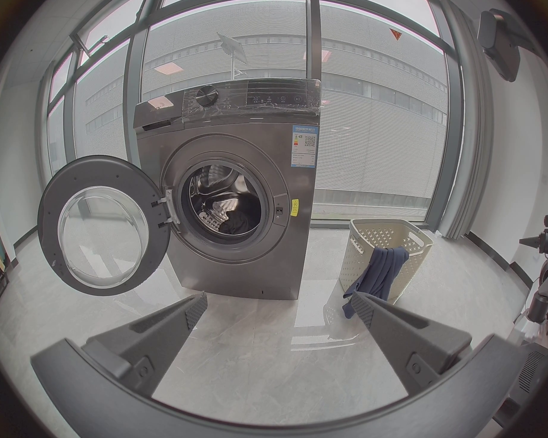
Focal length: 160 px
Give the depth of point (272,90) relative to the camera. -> Close to 0.32 metres.
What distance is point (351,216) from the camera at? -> Around 1.37 metres.
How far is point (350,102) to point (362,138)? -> I get 0.31 metres.
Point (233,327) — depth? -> Approximately 0.57 metres.
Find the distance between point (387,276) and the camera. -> 0.48 metres, roughly.
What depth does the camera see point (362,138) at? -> I'd say 1.05 metres.
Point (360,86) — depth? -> Somewhere near 0.86 metres.
